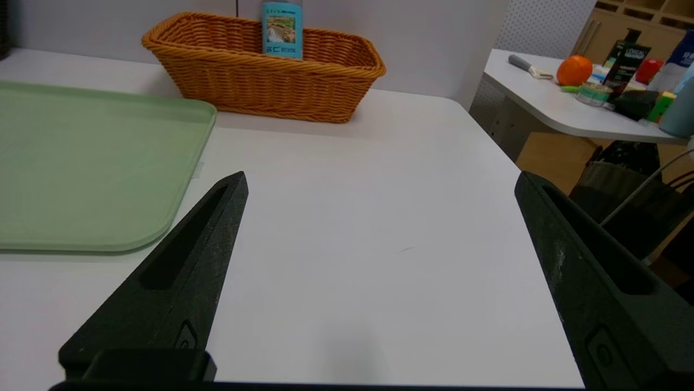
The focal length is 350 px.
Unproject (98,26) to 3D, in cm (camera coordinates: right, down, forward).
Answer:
(-39.0, -26.5, 54.0)

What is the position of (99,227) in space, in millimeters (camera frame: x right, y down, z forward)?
(-194, 23, 270)

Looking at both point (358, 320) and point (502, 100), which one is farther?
point (502, 100)

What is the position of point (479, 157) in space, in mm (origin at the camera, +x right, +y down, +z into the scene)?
(177, -55, 480)

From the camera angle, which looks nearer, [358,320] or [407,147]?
[358,320]

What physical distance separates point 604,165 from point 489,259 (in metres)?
1.463

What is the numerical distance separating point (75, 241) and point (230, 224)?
0.227 metres

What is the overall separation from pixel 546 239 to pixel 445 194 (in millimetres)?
297

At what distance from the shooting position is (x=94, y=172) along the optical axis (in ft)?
1.060

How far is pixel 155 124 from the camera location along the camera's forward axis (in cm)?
41.0

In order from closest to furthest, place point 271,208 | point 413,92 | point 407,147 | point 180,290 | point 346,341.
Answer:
point 180,290 < point 346,341 < point 271,208 < point 407,147 < point 413,92

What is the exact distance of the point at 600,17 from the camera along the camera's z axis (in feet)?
6.989

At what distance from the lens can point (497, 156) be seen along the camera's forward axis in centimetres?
49.1

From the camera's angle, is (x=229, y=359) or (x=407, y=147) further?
(x=407, y=147)

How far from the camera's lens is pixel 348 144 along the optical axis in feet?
1.476

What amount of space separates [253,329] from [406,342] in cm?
10.1

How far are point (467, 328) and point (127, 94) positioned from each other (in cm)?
46.9

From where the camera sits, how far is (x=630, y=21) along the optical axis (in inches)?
80.54

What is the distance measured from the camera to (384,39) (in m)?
0.601

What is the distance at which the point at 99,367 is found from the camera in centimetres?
5.4

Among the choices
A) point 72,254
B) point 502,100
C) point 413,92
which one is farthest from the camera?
point 502,100

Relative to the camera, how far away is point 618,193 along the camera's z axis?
4.535 feet

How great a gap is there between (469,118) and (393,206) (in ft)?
1.039
